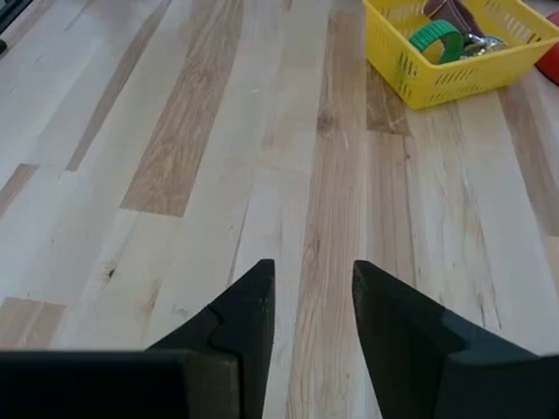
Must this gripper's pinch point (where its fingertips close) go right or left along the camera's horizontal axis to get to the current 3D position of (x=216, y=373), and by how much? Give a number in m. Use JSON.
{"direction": "left", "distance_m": 0.018}

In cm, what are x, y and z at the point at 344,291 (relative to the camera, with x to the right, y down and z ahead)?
(4.2, 5.3, 24.7)

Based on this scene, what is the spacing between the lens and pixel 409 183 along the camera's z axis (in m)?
0.302

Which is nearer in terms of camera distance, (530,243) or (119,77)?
(530,243)

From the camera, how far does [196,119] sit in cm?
32.5

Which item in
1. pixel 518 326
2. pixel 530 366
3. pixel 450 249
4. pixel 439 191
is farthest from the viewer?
pixel 439 191

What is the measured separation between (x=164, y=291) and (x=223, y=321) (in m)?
0.184

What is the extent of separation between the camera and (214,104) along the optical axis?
33.7cm

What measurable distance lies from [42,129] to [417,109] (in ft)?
1.066

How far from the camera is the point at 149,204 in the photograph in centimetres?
27.4

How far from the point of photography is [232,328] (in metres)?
0.066

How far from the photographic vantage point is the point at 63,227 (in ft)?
0.847

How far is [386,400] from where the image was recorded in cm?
8.1

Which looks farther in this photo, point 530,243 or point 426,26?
point 426,26

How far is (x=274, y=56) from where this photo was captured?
38.2 cm

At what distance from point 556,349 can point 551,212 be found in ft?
0.367

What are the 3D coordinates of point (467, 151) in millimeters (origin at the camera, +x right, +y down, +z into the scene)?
(162, -50, 325)

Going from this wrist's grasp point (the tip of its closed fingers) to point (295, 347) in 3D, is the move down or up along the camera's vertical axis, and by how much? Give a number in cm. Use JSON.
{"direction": "down", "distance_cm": 6.3}

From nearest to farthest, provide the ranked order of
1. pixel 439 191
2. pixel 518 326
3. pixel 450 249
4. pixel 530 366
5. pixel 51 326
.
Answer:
pixel 530 366, pixel 51 326, pixel 518 326, pixel 450 249, pixel 439 191

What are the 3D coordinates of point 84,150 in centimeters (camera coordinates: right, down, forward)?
(-15.4, -4.6, 29.7)

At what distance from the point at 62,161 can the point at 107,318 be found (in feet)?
0.446

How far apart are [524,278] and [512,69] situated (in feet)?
0.668

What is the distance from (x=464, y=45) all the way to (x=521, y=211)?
0.538 ft

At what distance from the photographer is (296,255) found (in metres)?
0.259

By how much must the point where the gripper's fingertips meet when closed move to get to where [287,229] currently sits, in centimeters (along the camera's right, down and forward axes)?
(-0.5, -0.4, 16.1)

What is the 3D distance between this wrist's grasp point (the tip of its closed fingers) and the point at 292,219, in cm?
16.7
